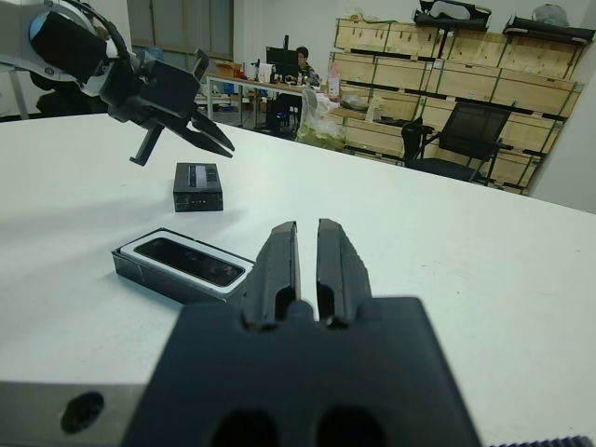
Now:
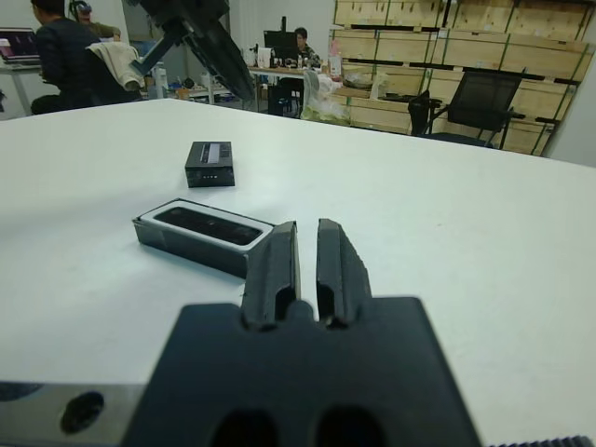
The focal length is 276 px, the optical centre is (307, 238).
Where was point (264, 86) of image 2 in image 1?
[264, 99]
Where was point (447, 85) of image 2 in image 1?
[440, 113]
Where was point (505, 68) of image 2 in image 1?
[495, 101]
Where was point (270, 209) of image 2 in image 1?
[257, 241]
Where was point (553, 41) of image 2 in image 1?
[542, 78]
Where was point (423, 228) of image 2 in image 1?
[407, 270]
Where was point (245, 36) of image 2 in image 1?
[248, 50]
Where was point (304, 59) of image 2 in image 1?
[303, 77]
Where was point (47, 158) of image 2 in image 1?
[33, 170]
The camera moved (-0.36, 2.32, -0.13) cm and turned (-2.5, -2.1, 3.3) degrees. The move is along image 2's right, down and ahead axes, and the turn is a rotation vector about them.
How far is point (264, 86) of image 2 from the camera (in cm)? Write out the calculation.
Match in image 1: (264, 99)
Lens distortion: small
With the camera's turn undone = (264, 99) rotated by (2.5, 2.1, -3.3) degrees = (265, 87)
Parallax in x = 265 - 264 = 1 px, too small to triangulate
Depth by eye ≈ 384.6 cm
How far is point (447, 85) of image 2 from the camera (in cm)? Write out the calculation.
Match in image 1: (440, 113)
Lens distortion: small
With the camera's turn undone = (440, 113) rotated by (2.5, 2.1, -3.3) degrees = (448, 88)
Parallax in y = 88 - 85 = 3 px, too small to triangulate
Depth by eye ≈ 225.6 cm
